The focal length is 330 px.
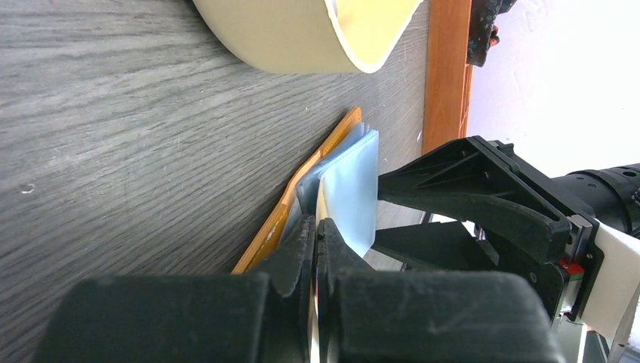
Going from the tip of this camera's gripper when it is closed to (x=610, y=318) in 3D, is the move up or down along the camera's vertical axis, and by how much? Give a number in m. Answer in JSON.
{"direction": "down", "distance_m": 0.043}

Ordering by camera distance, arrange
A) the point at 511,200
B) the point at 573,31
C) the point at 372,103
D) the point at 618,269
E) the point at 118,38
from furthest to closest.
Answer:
the point at 573,31
the point at 372,103
the point at 511,200
the point at 618,269
the point at 118,38

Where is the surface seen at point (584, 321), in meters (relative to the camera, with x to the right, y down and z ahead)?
(0.131, 0.068, 0.160)

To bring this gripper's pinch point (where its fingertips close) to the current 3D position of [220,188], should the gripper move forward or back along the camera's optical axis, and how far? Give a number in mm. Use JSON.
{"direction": "back", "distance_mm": 41}

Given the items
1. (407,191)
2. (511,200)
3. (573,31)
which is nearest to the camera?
(511,200)

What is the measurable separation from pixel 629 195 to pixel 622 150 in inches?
22.89

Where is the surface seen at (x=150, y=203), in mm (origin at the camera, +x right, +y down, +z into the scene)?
(-44, 5, 85)

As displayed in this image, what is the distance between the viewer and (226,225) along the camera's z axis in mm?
113

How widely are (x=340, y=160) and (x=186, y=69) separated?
0.328 feet

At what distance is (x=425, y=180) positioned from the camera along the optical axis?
20.6 centimetres

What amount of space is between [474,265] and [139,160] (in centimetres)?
20.3

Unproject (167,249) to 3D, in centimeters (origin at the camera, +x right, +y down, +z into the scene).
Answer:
(-4.3, 1.9, 9.2)

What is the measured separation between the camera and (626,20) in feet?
1.73

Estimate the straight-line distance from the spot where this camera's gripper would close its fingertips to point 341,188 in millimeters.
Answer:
38

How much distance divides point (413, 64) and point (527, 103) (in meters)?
0.41

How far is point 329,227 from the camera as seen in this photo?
0.12 metres

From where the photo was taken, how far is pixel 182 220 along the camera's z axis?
9.5 cm

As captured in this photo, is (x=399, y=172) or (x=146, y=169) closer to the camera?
(x=146, y=169)

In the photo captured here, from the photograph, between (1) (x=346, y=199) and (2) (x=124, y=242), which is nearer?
(2) (x=124, y=242)

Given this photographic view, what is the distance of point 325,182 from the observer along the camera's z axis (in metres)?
0.17

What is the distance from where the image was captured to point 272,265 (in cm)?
8.8

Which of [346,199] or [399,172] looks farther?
[399,172]

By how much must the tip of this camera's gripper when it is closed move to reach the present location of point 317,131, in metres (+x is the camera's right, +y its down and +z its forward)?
(0.001, -0.044, 0.018)

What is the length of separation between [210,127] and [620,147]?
2.548 feet

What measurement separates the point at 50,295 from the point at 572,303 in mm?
209

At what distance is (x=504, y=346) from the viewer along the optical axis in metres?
0.03

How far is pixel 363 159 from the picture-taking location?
0.20 m
